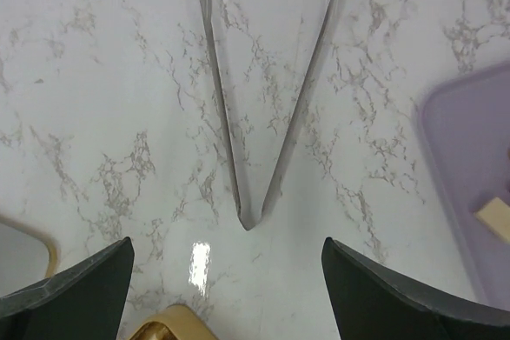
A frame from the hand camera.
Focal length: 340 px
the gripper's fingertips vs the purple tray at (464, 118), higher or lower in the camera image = lower
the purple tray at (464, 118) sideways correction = right by 8.3 inches
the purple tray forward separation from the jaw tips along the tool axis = 6.6 inches
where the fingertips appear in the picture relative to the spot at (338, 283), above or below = above
